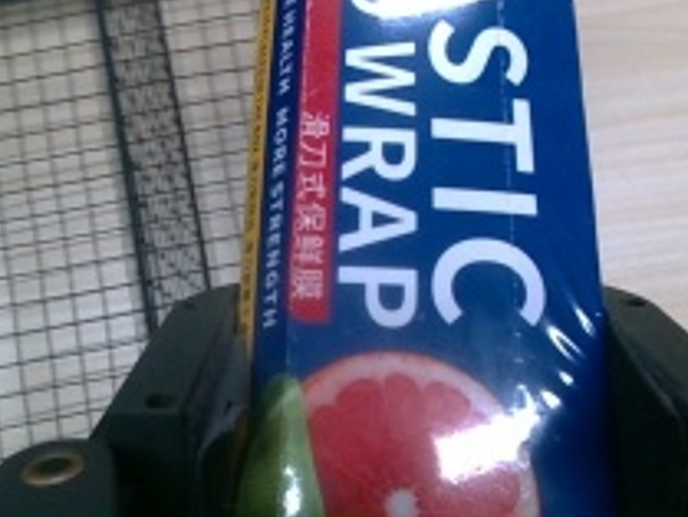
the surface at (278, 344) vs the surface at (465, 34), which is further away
surface at (465, 34)
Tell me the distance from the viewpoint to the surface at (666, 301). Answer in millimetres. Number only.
355
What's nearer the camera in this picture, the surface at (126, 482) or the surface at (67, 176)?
surface at (126, 482)
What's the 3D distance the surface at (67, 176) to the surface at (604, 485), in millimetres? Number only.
332
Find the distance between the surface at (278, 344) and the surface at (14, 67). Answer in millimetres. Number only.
344
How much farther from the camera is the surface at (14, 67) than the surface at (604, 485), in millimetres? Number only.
287
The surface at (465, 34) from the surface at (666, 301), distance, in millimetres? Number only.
294
